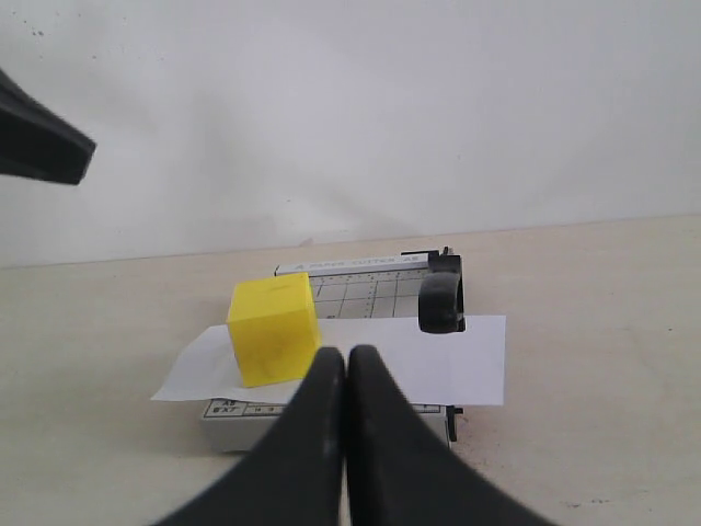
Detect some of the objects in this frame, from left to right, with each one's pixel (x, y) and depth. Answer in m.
- yellow cube: [275, 334]; 0.395 m
- black tape roll: [440, 297]; 0.245 m
- white paper sheet: [467, 367]; 0.387 m

